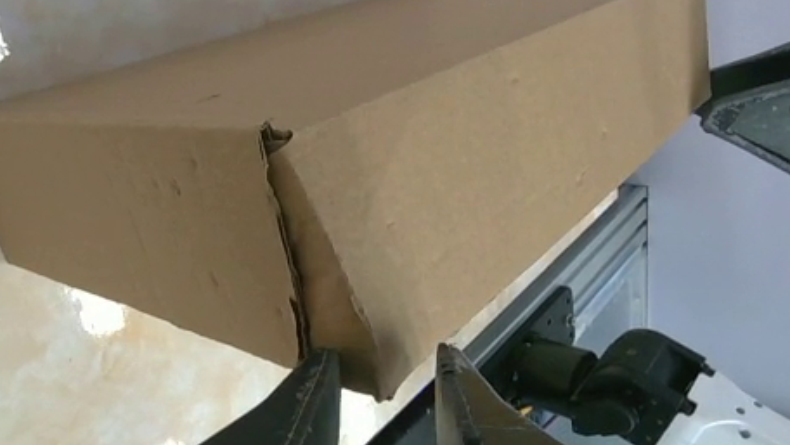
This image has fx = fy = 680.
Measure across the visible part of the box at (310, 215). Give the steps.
Real span: about 26.1 cm
Edge pixels: (68, 283), (695, 107)
Span in the image = sqrt((695 - 68)^2 + (283 - 107)^2) = 651 px
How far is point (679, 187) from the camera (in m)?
0.773
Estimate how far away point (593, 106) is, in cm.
21.5
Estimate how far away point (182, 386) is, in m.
0.347
